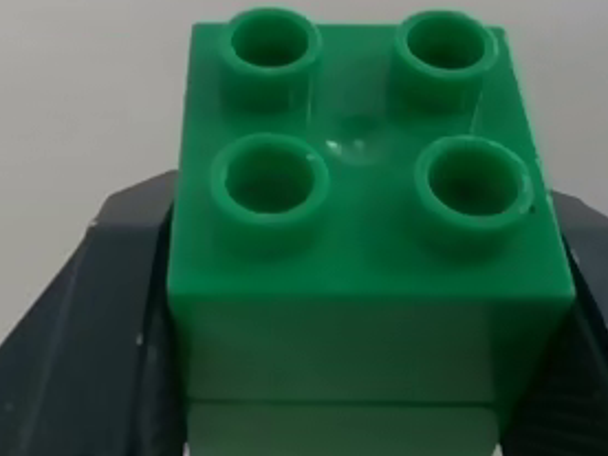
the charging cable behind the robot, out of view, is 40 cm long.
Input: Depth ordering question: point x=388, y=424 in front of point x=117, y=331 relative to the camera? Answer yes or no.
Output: No
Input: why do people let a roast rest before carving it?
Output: resting helps the meat hold on to its juices when it's cut.
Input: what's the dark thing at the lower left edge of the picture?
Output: a gripper finger
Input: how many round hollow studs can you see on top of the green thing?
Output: there are four studs on top.
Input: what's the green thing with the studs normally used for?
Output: building things during play
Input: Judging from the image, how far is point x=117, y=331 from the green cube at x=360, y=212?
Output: 0.9 inches
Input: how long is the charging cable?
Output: the charging cable is 40 cm long.
